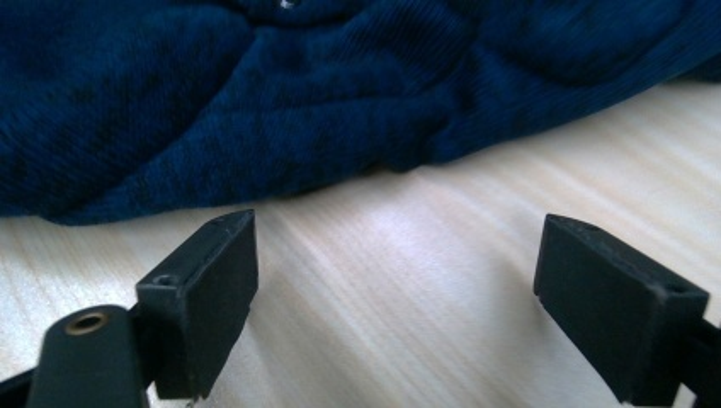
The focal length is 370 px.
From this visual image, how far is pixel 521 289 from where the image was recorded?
0.105 meters

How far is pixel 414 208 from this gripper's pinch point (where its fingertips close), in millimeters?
11

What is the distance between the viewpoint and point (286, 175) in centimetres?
11.3

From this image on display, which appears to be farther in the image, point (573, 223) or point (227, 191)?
point (227, 191)

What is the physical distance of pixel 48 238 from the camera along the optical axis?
0.111 meters

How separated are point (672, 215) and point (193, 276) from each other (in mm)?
139

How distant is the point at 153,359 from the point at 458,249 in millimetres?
82

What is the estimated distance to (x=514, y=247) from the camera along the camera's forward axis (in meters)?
0.111

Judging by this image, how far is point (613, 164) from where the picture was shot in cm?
12.5

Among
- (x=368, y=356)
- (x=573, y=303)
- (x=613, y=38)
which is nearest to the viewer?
(x=573, y=303)

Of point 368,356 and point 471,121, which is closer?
point 368,356

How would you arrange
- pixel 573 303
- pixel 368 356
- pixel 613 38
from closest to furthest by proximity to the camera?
pixel 573 303, pixel 368 356, pixel 613 38

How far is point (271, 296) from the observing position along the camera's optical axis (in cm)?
10.4

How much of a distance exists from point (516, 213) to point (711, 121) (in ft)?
0.282

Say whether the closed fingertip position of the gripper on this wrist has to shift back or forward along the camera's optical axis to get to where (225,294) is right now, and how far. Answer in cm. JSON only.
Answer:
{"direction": "back", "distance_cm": 4.1}

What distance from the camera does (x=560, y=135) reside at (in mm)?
130

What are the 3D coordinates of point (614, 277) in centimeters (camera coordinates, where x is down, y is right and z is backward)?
(1.3, 4.5, -6.5)

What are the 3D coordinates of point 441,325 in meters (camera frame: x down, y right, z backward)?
(0.033, 0.022, -0.100)

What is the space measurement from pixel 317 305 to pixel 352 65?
0.076 meters

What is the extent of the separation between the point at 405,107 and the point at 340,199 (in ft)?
0.119

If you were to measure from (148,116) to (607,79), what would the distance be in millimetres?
147

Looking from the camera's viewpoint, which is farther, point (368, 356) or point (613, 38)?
point (613, 38)

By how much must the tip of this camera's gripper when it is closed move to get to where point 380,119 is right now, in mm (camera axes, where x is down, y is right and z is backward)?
(-33, -2, -5)

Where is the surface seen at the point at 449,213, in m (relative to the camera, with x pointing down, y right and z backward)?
(0.003, 0.028, -0.116)

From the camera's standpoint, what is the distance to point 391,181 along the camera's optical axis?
0.121m

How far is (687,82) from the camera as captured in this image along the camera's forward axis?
5.58 inches

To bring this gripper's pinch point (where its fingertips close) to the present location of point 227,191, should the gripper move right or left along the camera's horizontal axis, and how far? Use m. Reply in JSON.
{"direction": "left", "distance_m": 0.049}
